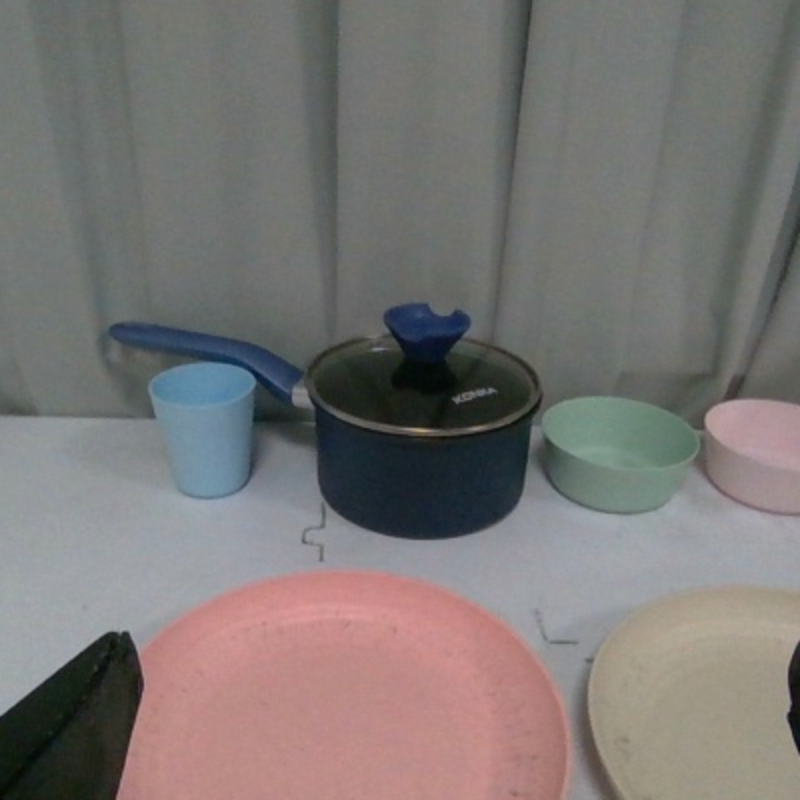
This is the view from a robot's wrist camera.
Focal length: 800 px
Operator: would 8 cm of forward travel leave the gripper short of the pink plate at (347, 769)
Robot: yes
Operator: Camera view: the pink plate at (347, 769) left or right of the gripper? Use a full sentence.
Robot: In the photo, the pink plate at (347, 769) is found to the left of the gripper.
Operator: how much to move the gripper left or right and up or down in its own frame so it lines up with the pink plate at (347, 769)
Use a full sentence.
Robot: To center the pink plate at (347, 769) on the tool axis, the gripper moves 2.3 cm to the left and 25.4 cm down.
